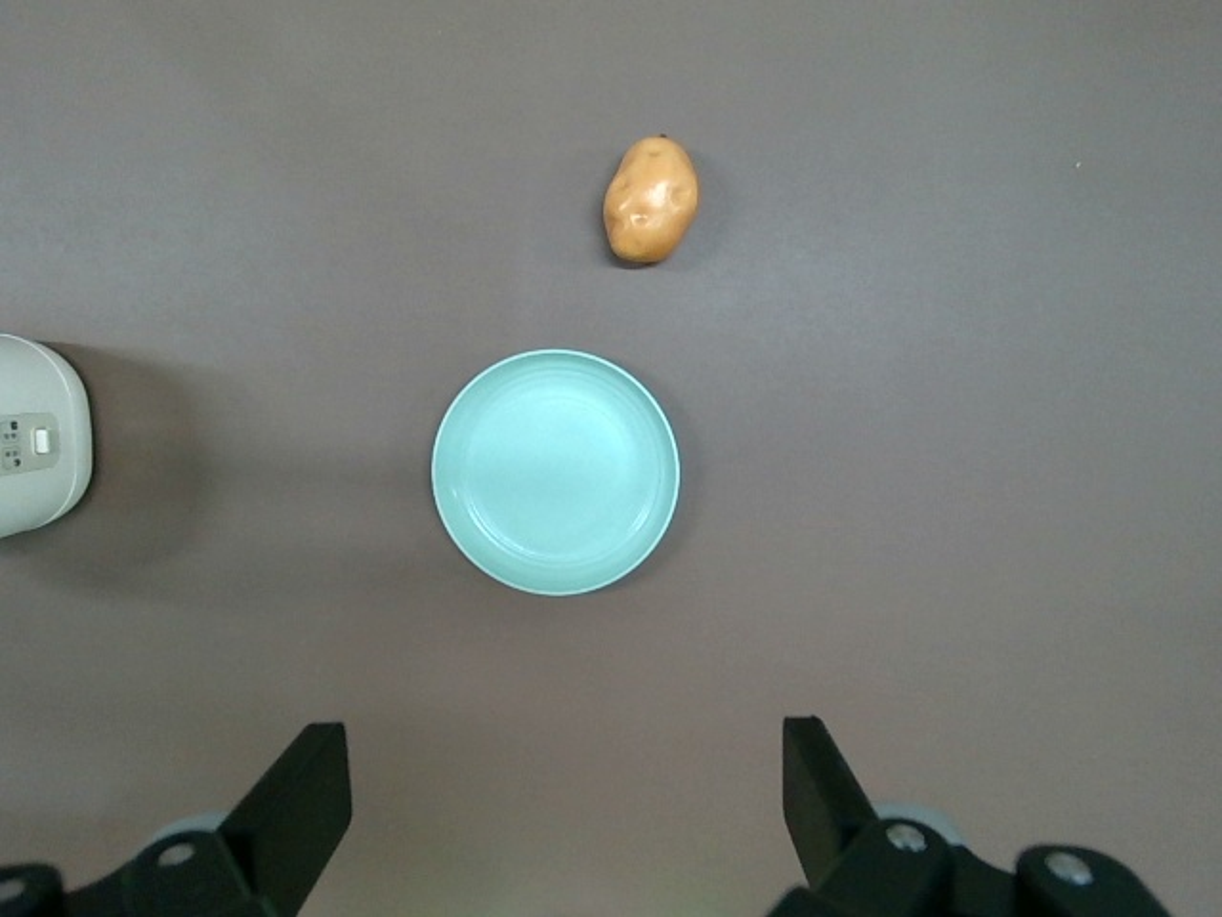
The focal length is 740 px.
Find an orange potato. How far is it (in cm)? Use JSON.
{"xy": [650, 199], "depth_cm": 52.9}
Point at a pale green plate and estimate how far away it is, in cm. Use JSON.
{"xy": [554, 474], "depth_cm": 60.0}
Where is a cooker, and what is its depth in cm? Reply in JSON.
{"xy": [39, 436], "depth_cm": 54.6}
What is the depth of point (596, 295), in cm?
59.0
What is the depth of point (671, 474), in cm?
58.4
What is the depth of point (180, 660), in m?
0.635
